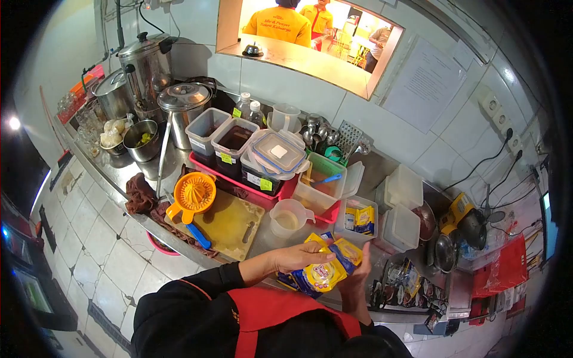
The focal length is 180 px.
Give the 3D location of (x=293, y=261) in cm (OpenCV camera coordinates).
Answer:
(1.8, 14.4, 30.0)

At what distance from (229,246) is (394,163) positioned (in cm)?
67.3

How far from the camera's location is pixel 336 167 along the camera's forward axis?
603 mm

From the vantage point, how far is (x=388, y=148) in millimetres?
664

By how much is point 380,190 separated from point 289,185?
40.9 cm

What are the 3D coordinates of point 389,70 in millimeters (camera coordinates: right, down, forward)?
(327, -334, 419)

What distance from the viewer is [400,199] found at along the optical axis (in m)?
0.606

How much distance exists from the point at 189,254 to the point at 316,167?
497 millimetres

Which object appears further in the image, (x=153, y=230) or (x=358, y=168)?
(x=358, y=168)

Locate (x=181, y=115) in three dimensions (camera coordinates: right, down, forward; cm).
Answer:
(-37.7, -23.9, 57.8)

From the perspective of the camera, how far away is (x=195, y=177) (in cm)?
55.5

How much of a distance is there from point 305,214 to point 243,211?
0.201 metres

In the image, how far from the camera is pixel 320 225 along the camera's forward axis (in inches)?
25.19

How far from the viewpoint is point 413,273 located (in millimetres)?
513

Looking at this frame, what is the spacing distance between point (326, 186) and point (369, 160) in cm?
39.6

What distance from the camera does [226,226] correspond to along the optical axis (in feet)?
1.784

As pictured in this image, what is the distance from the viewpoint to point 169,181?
576 mm

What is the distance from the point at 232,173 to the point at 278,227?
8.91 inches

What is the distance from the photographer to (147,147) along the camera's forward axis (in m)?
0.576
